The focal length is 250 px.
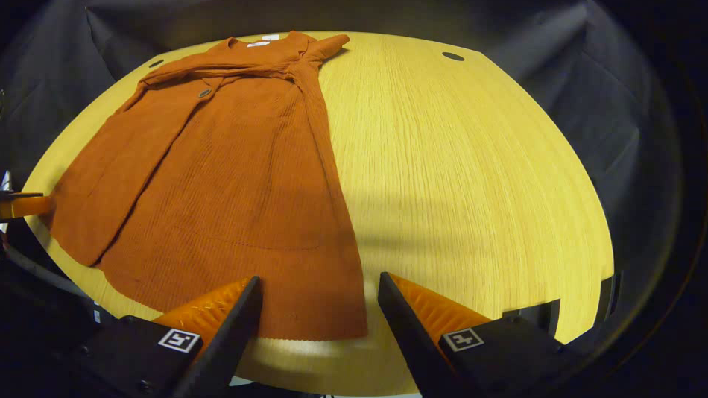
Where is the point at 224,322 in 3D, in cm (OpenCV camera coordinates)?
(-5.7, 6.6, 8.5)

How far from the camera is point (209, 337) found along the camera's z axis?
0.07 metres

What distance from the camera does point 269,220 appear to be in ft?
0.56

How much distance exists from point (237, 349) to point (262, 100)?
0.955ft

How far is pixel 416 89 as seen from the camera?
0.31 metres

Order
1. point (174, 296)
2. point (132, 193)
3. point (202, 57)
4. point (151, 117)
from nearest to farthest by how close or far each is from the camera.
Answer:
point (174, 296) < point (132, 193) < point (151, 117) < point (202, 57)

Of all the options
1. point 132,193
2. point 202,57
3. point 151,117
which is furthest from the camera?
point 202,57

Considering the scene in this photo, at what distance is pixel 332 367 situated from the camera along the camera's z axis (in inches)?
4.51

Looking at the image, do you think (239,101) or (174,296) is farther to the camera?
(239,101)

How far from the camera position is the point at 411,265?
0.524 feet

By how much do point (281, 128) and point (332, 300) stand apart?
0.19 m

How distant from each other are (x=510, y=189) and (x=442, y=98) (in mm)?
180

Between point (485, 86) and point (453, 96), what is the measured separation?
12.0cm

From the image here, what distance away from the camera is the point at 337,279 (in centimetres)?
15.1

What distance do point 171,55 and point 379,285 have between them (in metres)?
0.89

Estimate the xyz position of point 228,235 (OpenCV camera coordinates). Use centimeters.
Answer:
(-9.3, 3.2, 15.9)

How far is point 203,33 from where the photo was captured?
0.46 metres

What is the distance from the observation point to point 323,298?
0.467 feet

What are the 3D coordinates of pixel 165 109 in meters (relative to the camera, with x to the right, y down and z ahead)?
(-0.270, -0.146, 0.244)

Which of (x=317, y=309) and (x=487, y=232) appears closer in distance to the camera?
(x=317, y=309)

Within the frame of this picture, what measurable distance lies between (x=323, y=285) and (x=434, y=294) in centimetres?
7.1

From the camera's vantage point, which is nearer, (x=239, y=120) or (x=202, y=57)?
(x=239, y=120)

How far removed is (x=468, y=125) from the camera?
0.856ft
